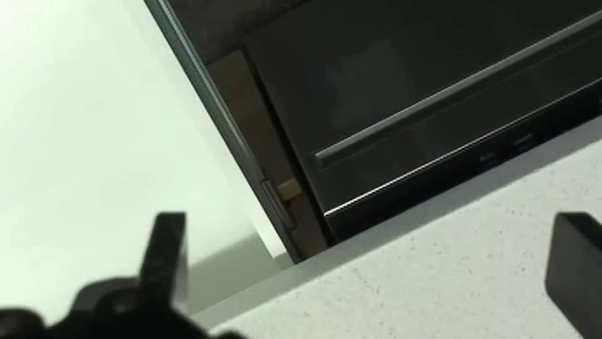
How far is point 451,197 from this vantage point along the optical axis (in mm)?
505

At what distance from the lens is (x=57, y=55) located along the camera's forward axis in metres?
0.552

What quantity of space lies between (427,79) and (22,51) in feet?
1.261

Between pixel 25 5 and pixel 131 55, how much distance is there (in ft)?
0.312

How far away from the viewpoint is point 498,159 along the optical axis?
0.543m

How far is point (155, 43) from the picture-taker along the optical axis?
1.561 ft

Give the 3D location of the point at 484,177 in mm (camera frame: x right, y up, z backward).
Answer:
(132, -6, -509)

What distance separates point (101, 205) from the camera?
612mm

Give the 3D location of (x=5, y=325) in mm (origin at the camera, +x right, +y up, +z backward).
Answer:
(-47, -25, -103)

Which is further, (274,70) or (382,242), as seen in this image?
(274,70)

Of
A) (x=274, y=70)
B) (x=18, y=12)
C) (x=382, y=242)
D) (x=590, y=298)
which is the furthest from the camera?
(x=274, y=70)

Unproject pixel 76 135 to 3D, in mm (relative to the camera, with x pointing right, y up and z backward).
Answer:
(-200, 30, -582)

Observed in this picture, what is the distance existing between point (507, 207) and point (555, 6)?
0.986ft

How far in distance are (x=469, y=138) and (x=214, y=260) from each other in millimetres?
264

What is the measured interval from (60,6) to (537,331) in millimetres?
457

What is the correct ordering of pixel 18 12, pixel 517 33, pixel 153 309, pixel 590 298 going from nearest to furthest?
pixel 153 309 < pixel 590 298 < pixel 18 12 < pixel 517 33

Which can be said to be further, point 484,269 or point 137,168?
point 137,168

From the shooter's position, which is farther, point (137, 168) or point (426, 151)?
point (137, 168)

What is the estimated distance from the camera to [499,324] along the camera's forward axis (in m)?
0.530

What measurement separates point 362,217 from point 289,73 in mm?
398

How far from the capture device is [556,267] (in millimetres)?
164

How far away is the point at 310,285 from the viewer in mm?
490

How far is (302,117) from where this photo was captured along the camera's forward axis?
2.437 ft
